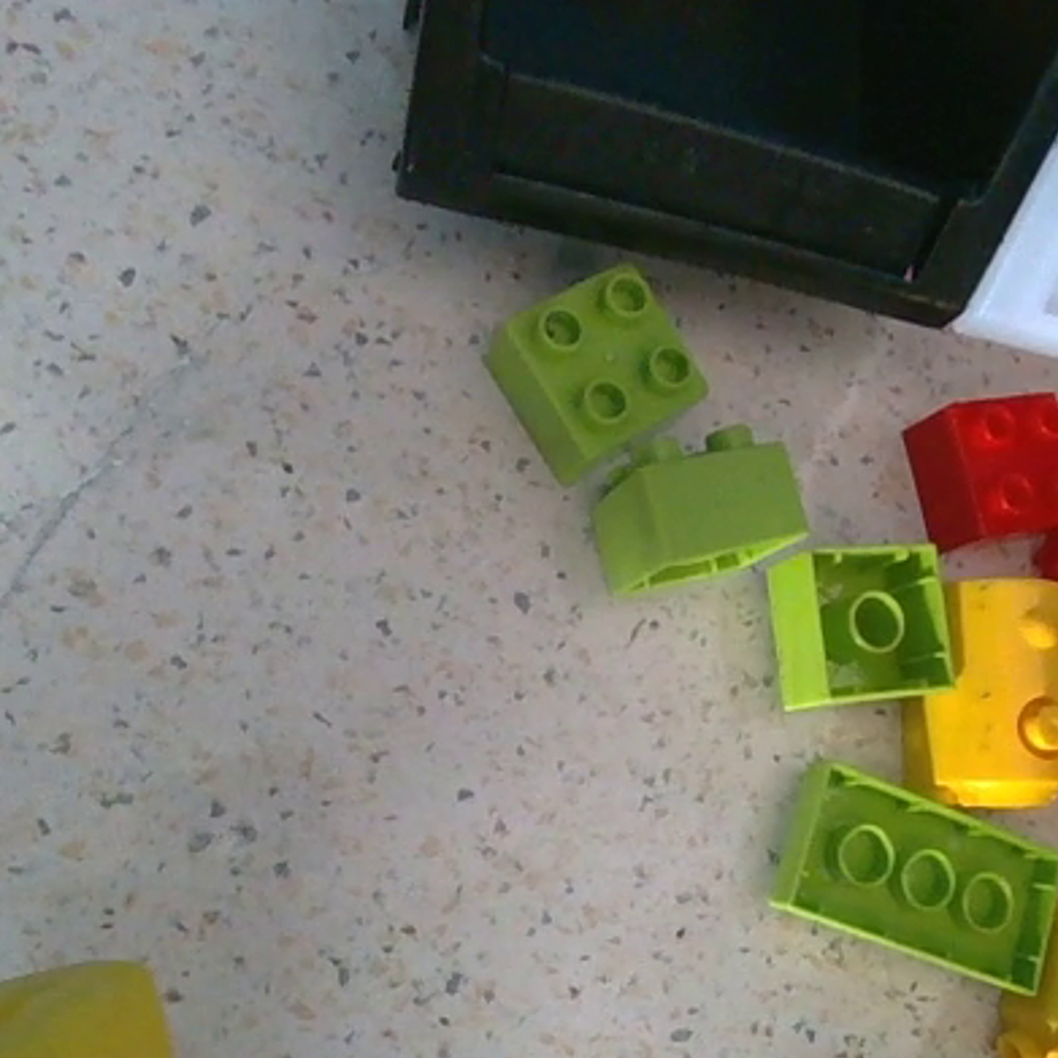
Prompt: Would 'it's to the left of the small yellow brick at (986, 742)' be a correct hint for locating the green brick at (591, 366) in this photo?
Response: Yes.

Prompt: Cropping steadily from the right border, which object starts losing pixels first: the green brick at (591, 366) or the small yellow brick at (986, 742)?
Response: The small yellow brick.

